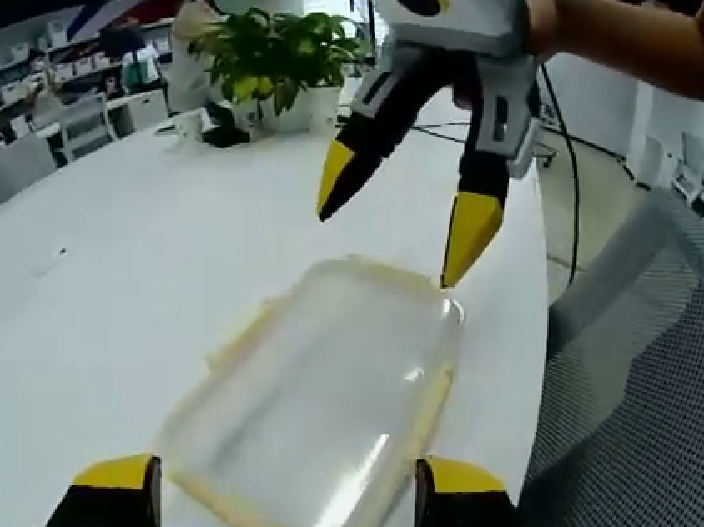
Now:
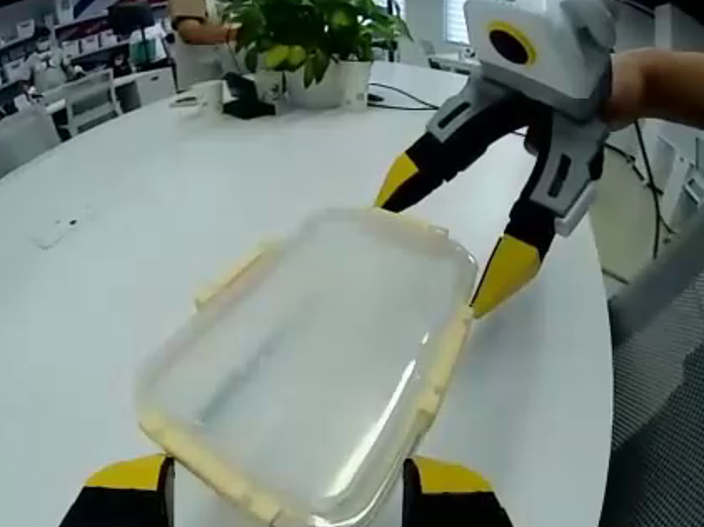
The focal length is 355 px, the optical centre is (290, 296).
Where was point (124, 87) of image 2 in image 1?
[117, 110]
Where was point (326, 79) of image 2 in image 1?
[295, 106]
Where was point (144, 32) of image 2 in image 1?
[136, 54]
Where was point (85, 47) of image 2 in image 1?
[79, 69]
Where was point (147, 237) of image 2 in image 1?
[124, 264]
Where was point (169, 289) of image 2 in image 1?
[138, 309]
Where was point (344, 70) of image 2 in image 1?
[312, 97]
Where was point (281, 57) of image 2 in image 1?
[251, 88]
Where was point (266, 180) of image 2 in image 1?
[229, 210]
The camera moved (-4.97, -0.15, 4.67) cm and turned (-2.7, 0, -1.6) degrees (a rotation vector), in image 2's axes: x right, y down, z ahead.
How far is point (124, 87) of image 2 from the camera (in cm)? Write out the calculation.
In image 1: (117, 110)
Lens distortion: too large to triangulate
Estimated depth: about 262.0 cm
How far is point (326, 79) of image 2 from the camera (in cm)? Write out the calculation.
In image 1: (295, 106)
Lens distortion: too large to triangulate
Estimated depth: about 63.3 cm
